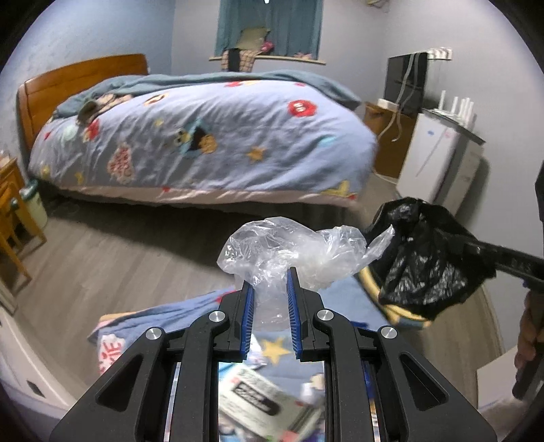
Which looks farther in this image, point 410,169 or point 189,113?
point 410,169

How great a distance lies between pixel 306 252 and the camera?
0.144m

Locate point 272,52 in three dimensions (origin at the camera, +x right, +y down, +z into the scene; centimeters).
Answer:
(0.9, -256.1, 233.1)

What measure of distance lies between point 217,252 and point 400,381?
0.741 meters

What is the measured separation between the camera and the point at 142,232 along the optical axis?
777mm

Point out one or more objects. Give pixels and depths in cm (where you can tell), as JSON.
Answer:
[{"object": "printed box", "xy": [258, 398], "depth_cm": 18.9}, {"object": "crumpled clear plastic bag", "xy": [292, 250]}, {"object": "black bag", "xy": [425, 258], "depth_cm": 16.6}, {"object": "white cabinet", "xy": [439, 163], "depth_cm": 70.1}, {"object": "blue quilt", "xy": [204, 136], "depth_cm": 54.6}]

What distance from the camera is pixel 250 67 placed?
2297 mm

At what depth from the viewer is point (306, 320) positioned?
0.248 feet

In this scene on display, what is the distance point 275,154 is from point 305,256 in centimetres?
41.4

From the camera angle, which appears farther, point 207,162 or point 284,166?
point 207,162

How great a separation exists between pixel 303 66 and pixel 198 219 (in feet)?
8.726

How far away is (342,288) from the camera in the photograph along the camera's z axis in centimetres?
38.2

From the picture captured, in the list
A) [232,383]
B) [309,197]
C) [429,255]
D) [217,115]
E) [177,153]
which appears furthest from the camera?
[177,153]

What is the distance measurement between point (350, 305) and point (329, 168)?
0.289m

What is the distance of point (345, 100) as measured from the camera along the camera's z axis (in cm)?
60.3

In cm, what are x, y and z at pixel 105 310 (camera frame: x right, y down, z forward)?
(-55.8, 28.8, 49.1)

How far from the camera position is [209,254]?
0.727m

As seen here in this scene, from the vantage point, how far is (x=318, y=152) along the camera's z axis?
0.456m
